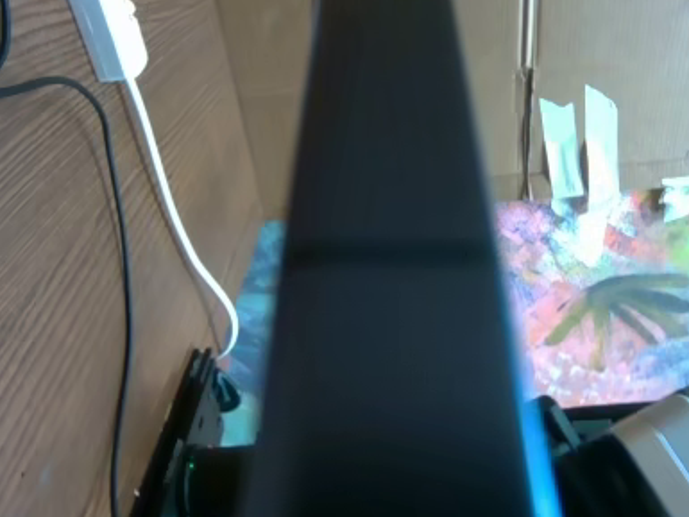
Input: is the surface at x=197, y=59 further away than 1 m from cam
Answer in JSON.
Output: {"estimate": false}
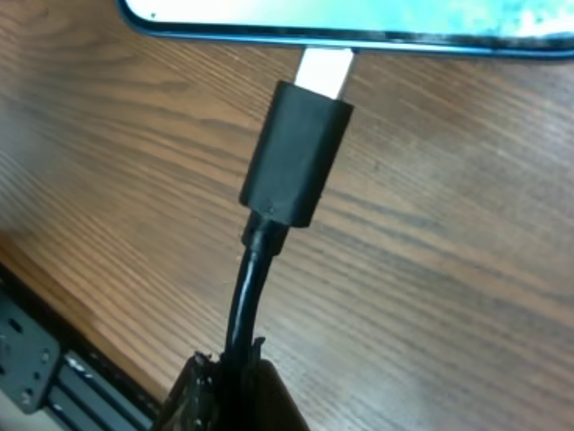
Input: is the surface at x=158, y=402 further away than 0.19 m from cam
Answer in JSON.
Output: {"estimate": true}
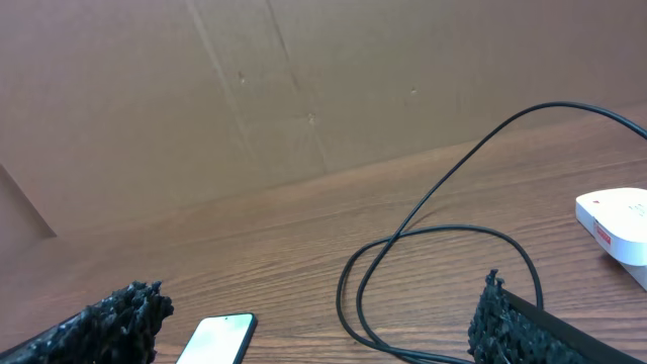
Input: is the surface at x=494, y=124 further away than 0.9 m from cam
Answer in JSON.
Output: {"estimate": false}
